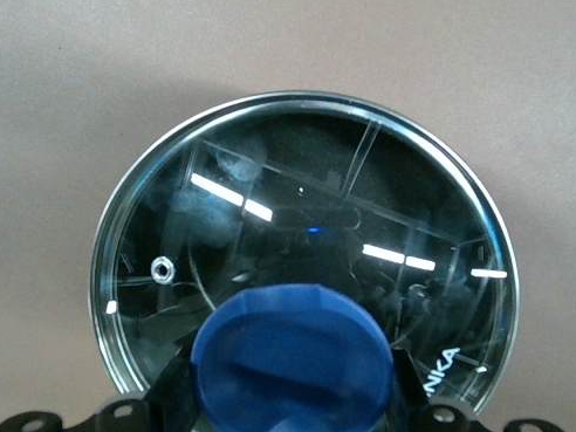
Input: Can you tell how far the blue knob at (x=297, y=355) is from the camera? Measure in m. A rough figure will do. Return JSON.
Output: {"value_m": 0.14}
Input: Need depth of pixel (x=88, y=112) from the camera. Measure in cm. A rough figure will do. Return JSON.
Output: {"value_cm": 27}
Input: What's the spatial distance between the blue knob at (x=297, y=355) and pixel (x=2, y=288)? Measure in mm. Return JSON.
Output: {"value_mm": 238}
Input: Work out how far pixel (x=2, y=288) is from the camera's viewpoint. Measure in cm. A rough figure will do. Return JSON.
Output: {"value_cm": 30}
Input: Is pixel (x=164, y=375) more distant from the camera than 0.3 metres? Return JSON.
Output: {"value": false}
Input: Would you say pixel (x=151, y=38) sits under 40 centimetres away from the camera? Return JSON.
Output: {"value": true}
